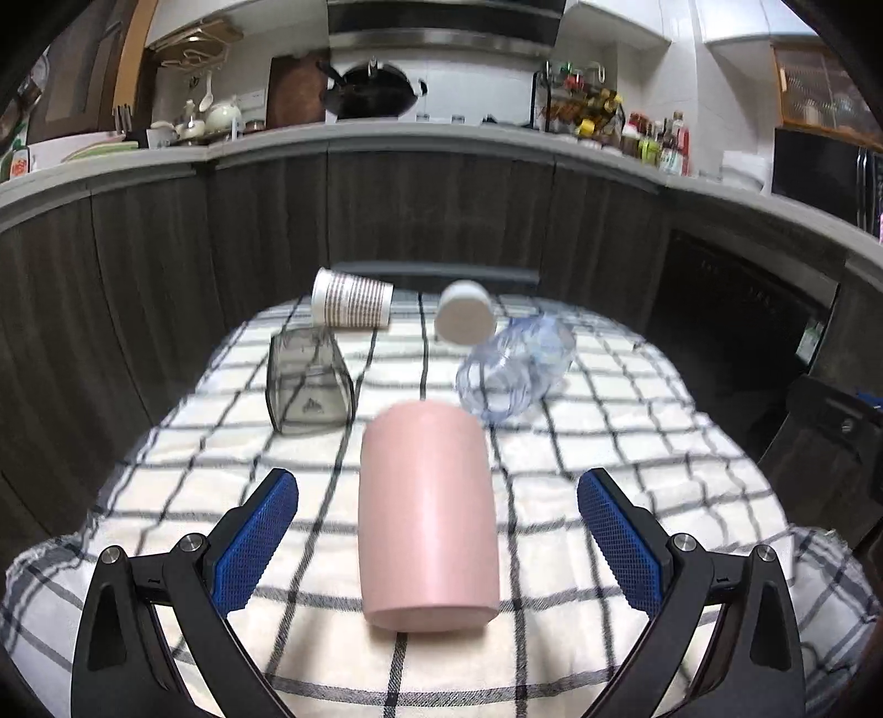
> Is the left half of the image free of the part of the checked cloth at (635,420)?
yes
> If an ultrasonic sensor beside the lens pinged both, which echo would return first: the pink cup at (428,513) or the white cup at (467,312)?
the pink cup
